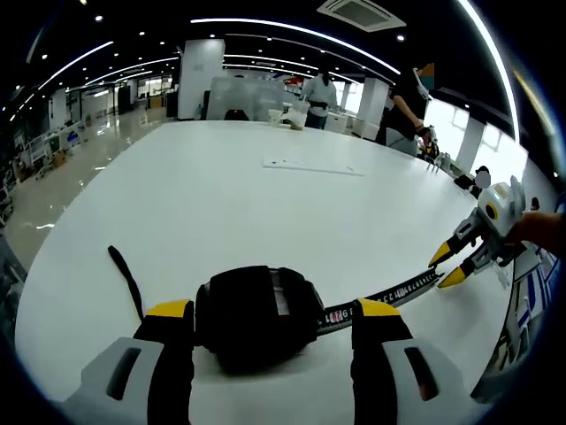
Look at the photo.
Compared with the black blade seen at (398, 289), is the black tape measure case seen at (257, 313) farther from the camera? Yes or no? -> no
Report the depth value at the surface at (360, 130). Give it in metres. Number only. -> 4.973
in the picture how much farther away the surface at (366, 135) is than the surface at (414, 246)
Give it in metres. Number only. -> 4.623
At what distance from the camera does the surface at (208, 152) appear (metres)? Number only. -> 0.469
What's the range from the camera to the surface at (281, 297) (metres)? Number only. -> 0.095
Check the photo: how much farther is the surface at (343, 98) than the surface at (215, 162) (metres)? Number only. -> 4.917
